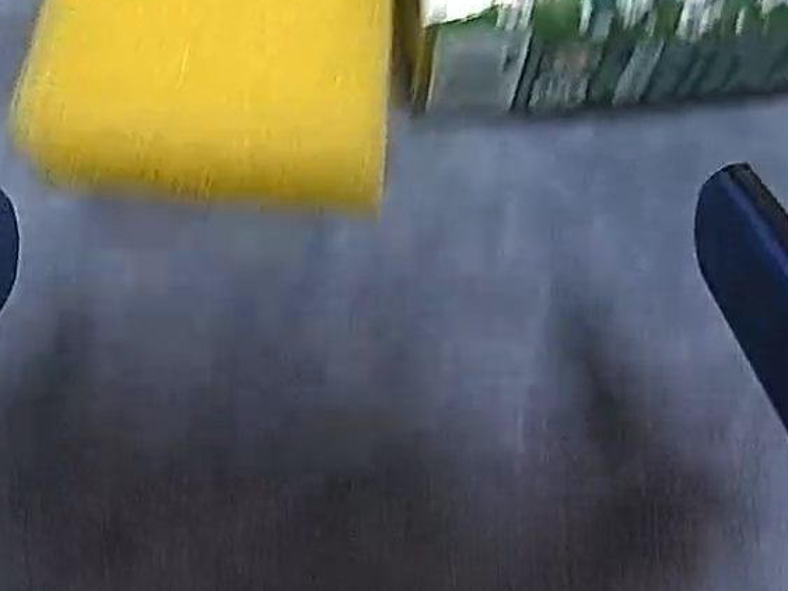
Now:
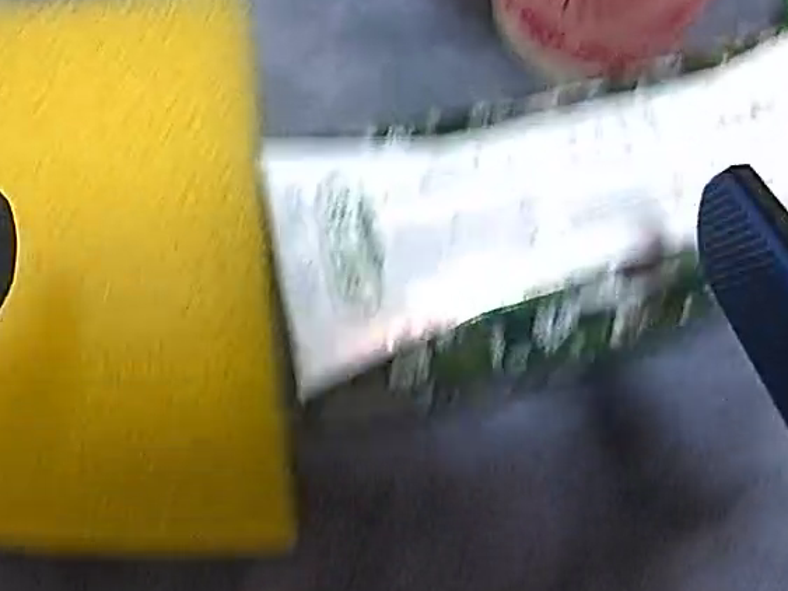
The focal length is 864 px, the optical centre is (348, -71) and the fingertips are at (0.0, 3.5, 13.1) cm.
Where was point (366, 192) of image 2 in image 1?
out of view
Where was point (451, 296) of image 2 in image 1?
out of view
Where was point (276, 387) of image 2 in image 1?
[389, 36]
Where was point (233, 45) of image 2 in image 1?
out of view
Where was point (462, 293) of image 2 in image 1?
out of view
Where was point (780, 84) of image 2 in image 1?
out of view
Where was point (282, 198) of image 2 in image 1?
out of view
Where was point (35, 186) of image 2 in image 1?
out of view
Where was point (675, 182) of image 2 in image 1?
out of view
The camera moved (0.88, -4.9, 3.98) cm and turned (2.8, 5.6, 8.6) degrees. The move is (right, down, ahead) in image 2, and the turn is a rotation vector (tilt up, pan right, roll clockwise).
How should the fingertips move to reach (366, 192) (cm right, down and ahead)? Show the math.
Match in image 1: out of view, so can't triangulate
Depth ~ 13.8 cm
Right of the camera = (x - centre x) * depth / focal length = (366 - 348) * 13.8 / 864 = 0.3 cm
Down from the camera = (y - centre y) * depth / focal length = (192 - (-71)) * 13.8 / 864 = 4.2 cm
From the fingertips = (right, down, depth) - fingertips = (0.3, 4.2, 13.8) - (0.0, 3.5, 13.1) = (0.3, 0.7, 0.7) cm
Would the fingertips close on that exact spot? maybe
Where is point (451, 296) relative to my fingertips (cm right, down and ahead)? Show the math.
Match in image 1: out of view, so can't triangulate
Depth ~ 12.6 cm
Right of the camera ~ 1.6 cm
Down from the camera ~ 5.7 cm
From the fingertips = (right, down, depth) - fingertips = (1.6, 5.7, 12.6) - (0.0, 3.5, 13.1) = (1.6, 2.2, -0.5) cm
Would the fingertips close on that exact spot? no
